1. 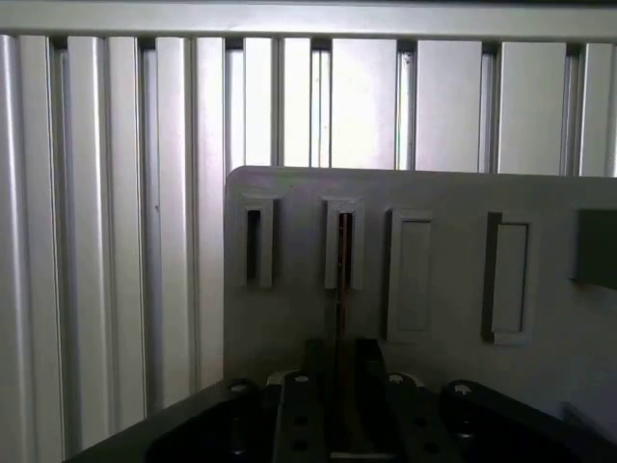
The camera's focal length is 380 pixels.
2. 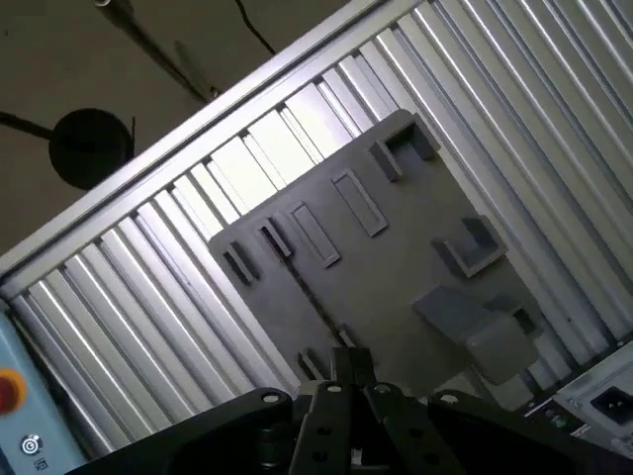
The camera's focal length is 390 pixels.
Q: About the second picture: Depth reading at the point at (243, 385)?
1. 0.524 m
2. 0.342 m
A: 2.
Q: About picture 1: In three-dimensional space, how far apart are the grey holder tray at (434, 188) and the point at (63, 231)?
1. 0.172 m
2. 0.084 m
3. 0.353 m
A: 1.
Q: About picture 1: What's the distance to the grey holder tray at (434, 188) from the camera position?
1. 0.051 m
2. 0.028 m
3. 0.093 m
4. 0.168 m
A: 4.
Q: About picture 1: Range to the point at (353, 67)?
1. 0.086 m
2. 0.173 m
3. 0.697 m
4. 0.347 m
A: 2.
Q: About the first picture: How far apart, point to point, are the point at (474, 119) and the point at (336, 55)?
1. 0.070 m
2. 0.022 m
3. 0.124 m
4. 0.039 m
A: 1.
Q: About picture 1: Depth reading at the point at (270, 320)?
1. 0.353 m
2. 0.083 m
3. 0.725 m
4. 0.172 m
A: 4.
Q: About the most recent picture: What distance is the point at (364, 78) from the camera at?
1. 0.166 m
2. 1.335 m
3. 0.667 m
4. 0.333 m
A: 4.
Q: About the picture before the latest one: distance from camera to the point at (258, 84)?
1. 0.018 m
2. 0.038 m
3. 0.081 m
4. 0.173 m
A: 4.
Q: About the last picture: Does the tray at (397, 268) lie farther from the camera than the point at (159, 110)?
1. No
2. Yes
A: 1.
